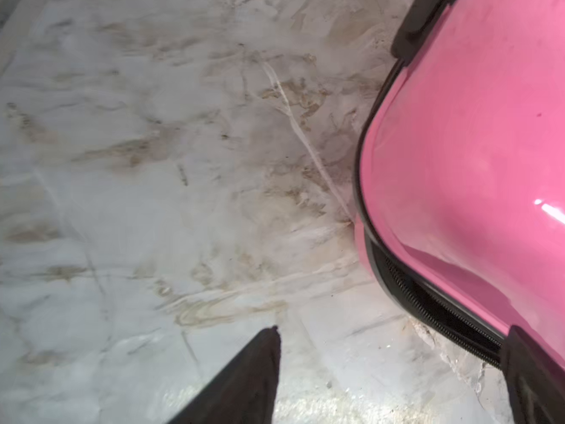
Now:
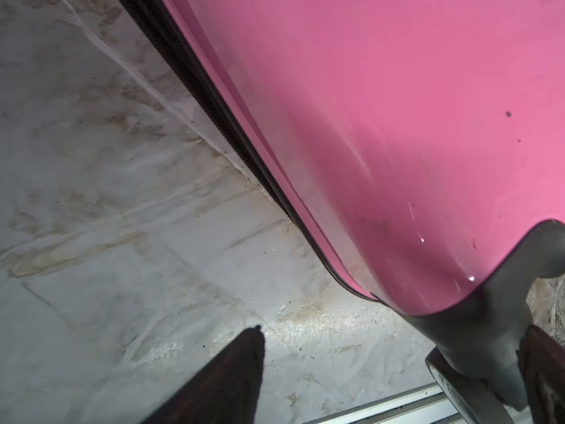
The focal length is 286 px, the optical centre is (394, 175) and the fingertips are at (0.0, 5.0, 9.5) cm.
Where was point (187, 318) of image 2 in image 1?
[299, 405]
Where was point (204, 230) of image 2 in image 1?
[334, 311]
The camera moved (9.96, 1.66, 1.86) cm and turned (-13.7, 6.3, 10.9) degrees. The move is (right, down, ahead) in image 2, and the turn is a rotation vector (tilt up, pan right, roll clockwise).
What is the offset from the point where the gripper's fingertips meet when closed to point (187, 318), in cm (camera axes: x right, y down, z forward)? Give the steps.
Match in image 1: (299, 405)
Lens distortion: small
Without the rotation = (299, 405) rotated by (13.7, -6.3, -10.9) degrees = (315, 328)
Parallax in x = 315 − 187 = 128 px
Pixels from centre = 315 − 394 = -79 px
Depth = (focal length × move right − pixels from centre × move ahead) / parallax = (286 × 9.96 − (-79) × 1.86) / 128 = (2848.56 − (-146.94)) / 128 = 2995.5 / 128 = 23.4 cm
Right of the camera ≈ -16.9 cm
Down from the camera ≈ 10.9 cm
From the fingertips = (right, down, depth) − fingertips = (-16.9, 10.9, 23.4) − (0.0, 5.0, 9.5) = (-16.9, 5.9, 13.9) cm
Between the fingers? no
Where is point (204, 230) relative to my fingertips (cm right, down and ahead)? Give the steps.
Match in image 1: (334, 311)
Lens distortion: small
Without the rotation = (334, 311) rotated by (13.7, -6.3, -10.9) degrees = (326, 248)
Parallax in x = 326 − 204 = 122 px
Pixels from centre = 326 − 394 = -68 px
Depth = (focal length × move right − pixels from centre × move ahead) / parallax = (286 × 9.96 − (-68) × 1.86) / 122 = (2848.56 − (-126.48)) / 122 = 2975.04 / 122 = 24.4 cm
Right of the camera ≈ -16.2 cm
Down from the camera ≈ 4.3 cm
From the fingertips = (right, down, depth) − fingertips = (-16.2, 4.3, 24.4) − (0.0, 5.0, 9.5) = (-16.2, -0.7, 14.9) cm
Between the fingers? no
